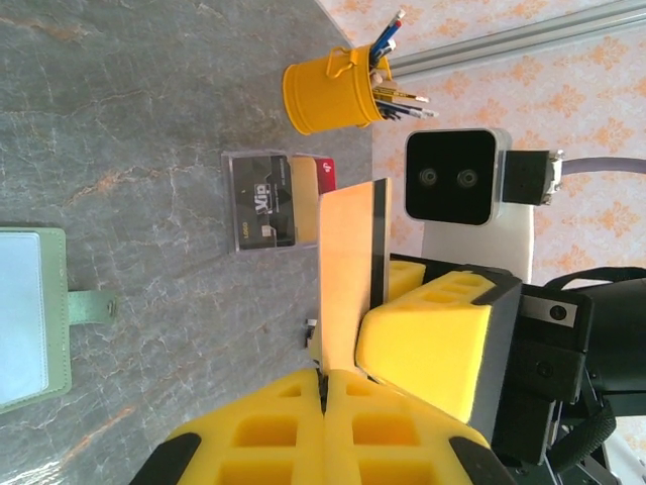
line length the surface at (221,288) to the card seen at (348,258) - 30.8 cm
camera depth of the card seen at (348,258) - 10.1 cm
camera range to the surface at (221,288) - 38.9 cm
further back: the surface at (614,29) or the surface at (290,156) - the surface at (614,29)
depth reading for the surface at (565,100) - 69.4 cm
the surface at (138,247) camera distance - 30.6 cm
